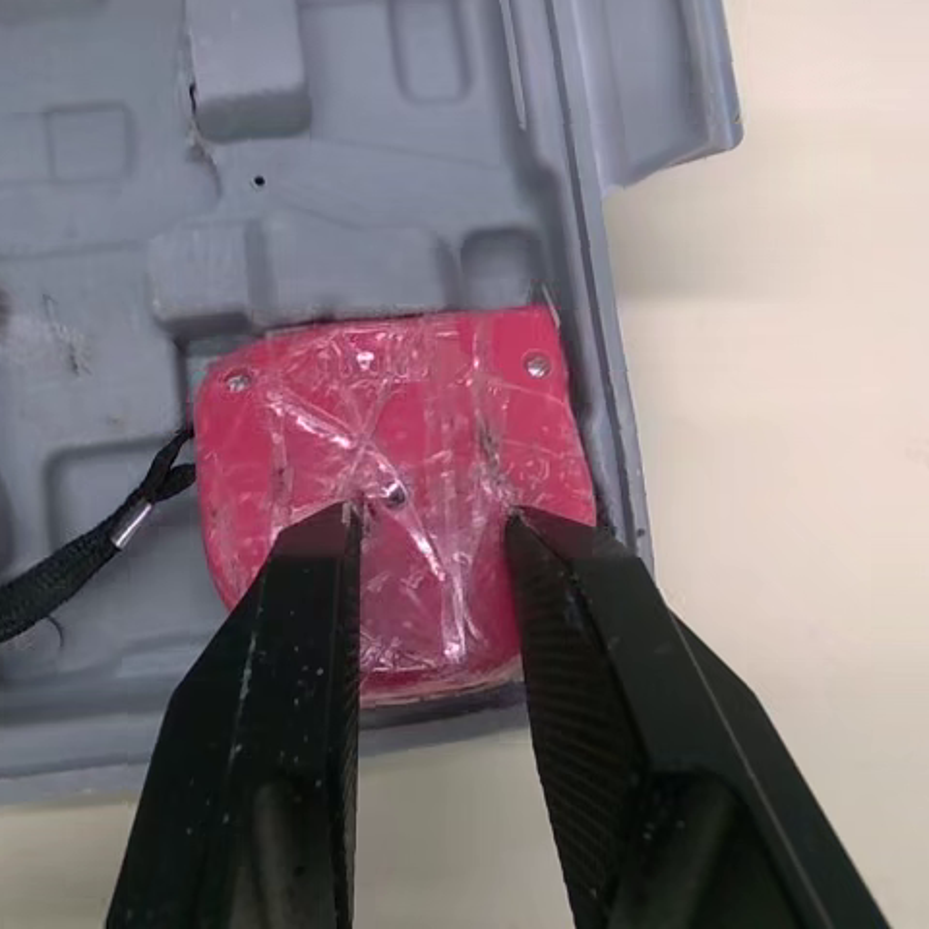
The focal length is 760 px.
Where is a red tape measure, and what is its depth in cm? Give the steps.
Location: (376, 424)
Edges: (203, 539), (590, 483)
Size in pixels = sqrt((590 - 203)^2 + (539 - 483)^2) = 391 px
Physical size ≈ 5.5 cm
Distance from the camera = focal length * physical size / size in pixels = 760 * 5.5 / 391 = 10.7 cm
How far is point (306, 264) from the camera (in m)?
0.118
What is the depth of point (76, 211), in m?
0.127
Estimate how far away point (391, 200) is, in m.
0.131
